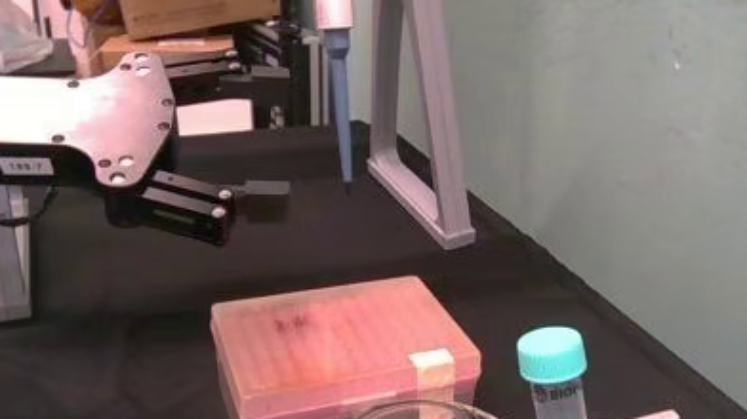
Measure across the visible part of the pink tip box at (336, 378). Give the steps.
Real size ≈ 12.1 cm
Opposite edges: (225, 397), (479, 355)
Size in the image = √((479 - 225)² + (397 - 355)²) = 257 px
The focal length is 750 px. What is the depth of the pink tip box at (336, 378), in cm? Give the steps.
Depth = focal length × real size / size in the image = 750 × 12.1 / 257 = 35.3 cm
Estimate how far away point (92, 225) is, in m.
0.57
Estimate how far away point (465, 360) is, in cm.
36.2
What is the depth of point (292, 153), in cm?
72.5
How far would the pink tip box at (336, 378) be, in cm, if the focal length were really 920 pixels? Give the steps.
Depth = focal length × real size / size in the image = 920 × 12.1 / 257 = 43.3 cm
